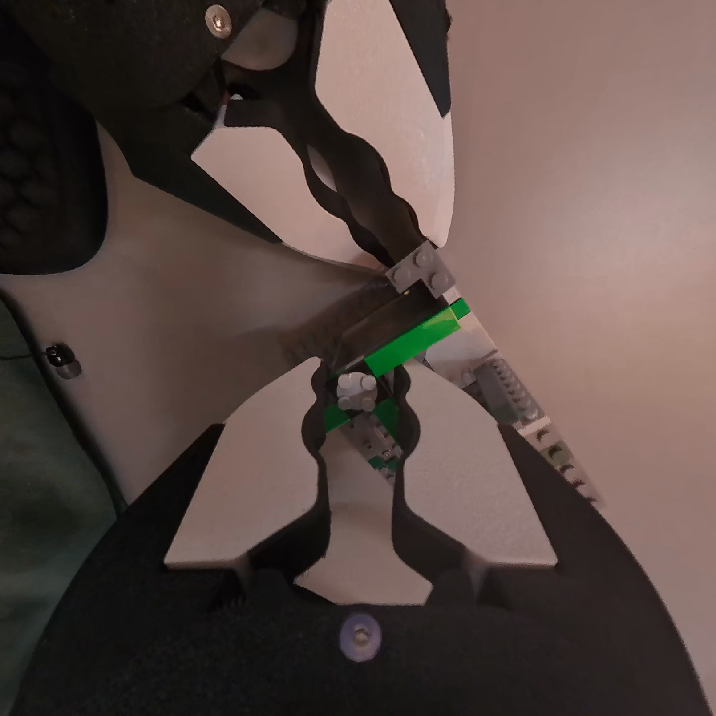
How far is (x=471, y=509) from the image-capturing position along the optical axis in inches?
2.74

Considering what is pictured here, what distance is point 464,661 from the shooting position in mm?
44

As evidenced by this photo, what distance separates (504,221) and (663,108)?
0.070 meters

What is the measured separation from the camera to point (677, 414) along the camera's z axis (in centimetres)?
18.5

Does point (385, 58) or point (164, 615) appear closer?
point (164, 615)

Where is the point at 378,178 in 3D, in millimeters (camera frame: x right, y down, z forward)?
(10, -83, 176)

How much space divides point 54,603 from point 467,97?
344mm

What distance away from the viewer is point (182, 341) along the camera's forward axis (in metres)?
0.216

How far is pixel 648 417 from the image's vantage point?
0.188 m

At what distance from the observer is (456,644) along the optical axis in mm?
46

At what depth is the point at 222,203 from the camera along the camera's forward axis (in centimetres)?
12.9

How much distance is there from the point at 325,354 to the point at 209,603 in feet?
0.498

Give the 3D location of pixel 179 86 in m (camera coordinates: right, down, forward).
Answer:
(-0.046, -0.069, 0.098)

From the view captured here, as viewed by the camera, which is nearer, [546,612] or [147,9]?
[546,612]

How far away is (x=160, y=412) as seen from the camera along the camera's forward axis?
0.233 m

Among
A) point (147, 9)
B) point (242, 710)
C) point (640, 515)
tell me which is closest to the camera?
point (242, 710)

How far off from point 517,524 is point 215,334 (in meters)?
0.190

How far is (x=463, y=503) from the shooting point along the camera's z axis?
0.071m

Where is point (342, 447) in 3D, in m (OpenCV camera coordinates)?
(-0.010, 0.058, 0.220)

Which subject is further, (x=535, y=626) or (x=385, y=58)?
(x=385, y=58)

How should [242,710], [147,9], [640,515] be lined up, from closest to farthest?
[242,710] → [147,9] → [640,515]

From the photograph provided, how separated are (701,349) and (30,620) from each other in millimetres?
381

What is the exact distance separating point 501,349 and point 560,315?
0.032m
